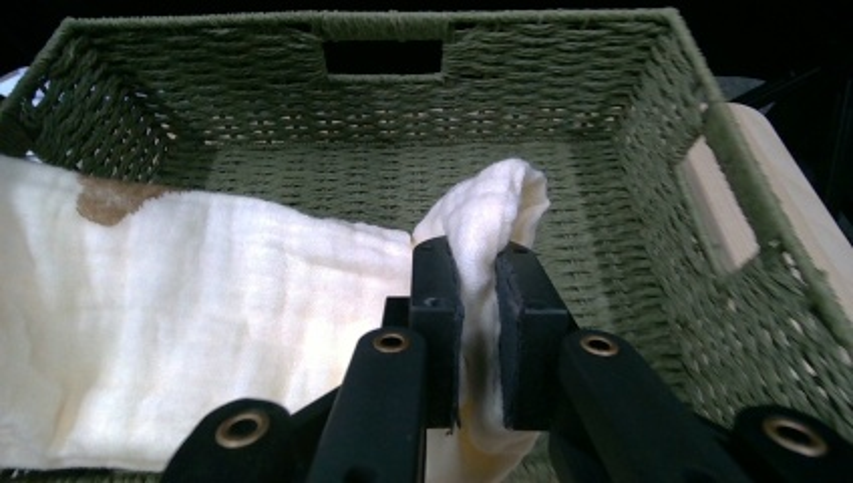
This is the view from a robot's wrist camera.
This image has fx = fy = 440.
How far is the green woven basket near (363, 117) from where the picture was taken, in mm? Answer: 342 mm.
